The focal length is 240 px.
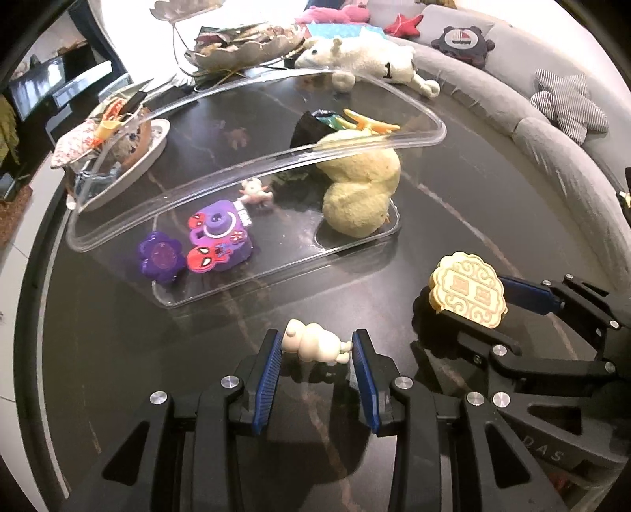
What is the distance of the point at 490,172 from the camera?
24.2 centimetres

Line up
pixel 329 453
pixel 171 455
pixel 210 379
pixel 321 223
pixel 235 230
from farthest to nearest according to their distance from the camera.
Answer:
pixel 321 223, pixel 235 230, pixel 210 379, pixel 329 453, pixel 171 455

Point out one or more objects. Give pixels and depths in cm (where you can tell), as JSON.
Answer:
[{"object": "part-filled clear plastic bin", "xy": [275, 271]}, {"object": "small cream figurine", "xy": [315, 342], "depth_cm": 10.9}]

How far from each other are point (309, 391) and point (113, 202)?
322mm

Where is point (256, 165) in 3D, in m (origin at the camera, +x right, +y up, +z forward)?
(-0.024, 0.043, 0.088)

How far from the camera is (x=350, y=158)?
14.5cm

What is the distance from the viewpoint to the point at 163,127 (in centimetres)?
27.1

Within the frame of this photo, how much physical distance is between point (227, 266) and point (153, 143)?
0.26 meters

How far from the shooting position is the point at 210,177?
8.6 centimetres

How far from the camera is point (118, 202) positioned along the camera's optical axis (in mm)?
226

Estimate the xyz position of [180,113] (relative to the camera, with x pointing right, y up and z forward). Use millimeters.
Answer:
(-119, 141, 155)

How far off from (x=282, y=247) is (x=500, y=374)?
0.16 m

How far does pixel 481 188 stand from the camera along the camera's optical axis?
224 millimetres

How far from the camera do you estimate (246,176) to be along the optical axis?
0.09m

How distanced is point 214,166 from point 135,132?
163mm

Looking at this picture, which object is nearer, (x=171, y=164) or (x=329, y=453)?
(x=329, y=453)

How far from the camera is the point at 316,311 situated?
16.0 centimetres

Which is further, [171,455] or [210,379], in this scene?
[210,379]
